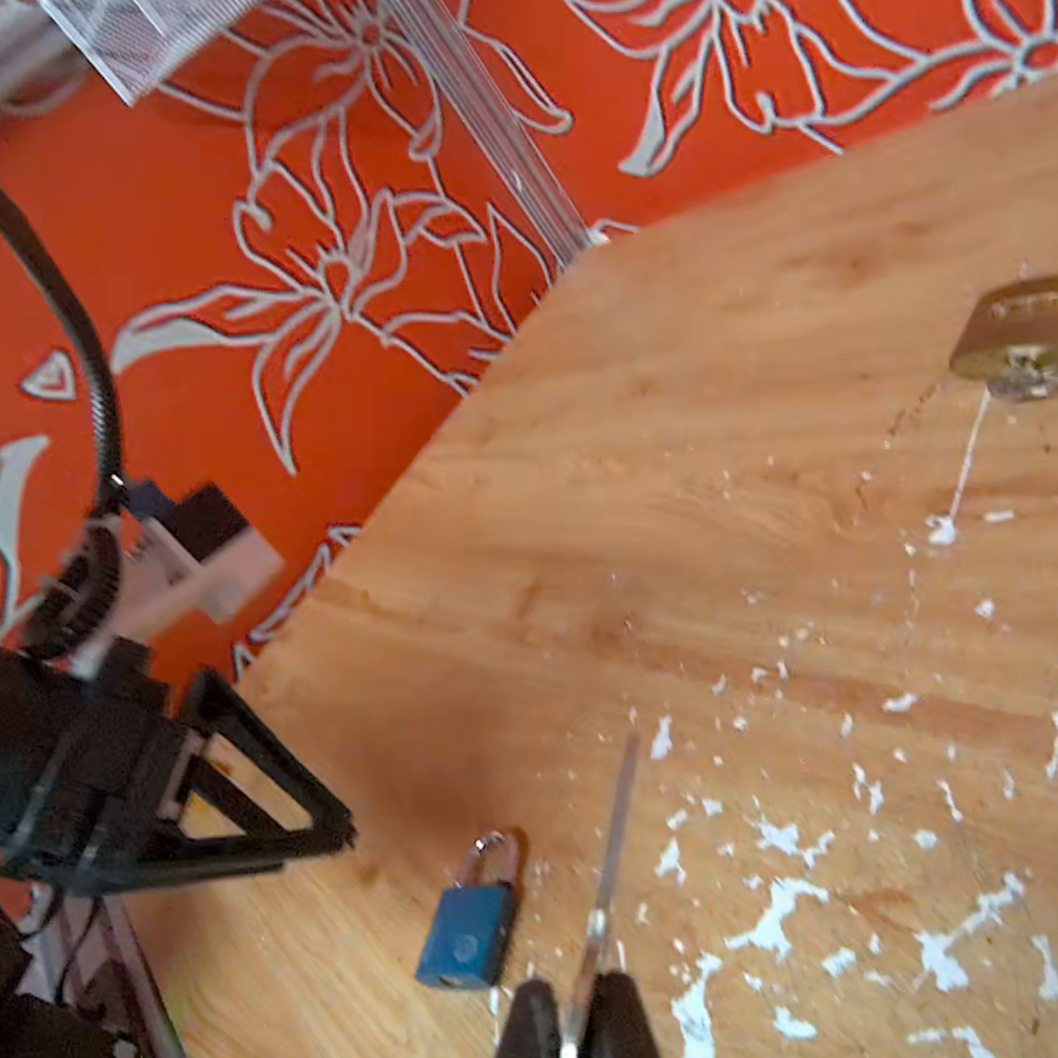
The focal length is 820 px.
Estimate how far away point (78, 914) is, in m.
0.595
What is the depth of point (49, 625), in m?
0.287
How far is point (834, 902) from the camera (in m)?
0.258
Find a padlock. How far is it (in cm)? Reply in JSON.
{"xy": [463, 956], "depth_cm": 32.1}
